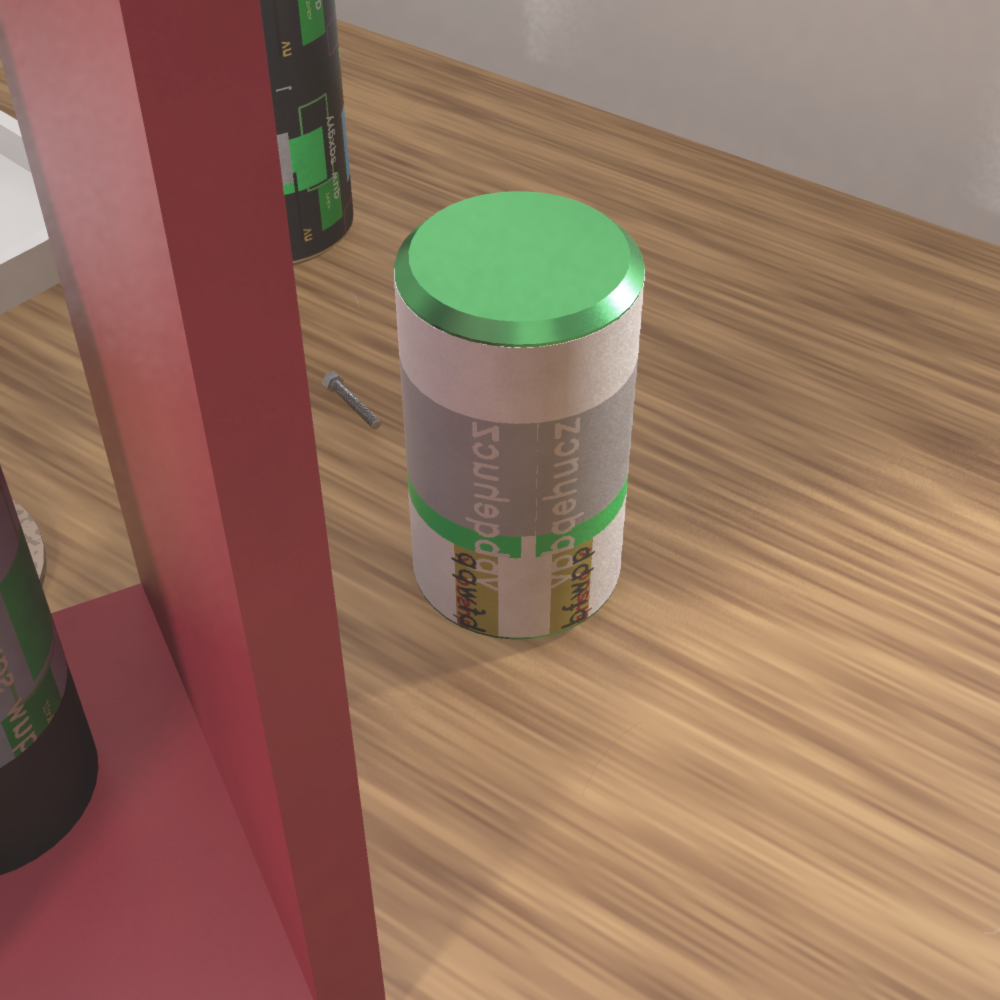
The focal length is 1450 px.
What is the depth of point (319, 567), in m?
0.24
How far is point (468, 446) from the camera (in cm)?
38.5
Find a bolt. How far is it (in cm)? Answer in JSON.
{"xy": [338, 387], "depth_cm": 52.0}
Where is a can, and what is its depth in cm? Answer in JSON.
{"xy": [518, 407], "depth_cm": 37.2}
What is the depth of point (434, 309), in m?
0.36
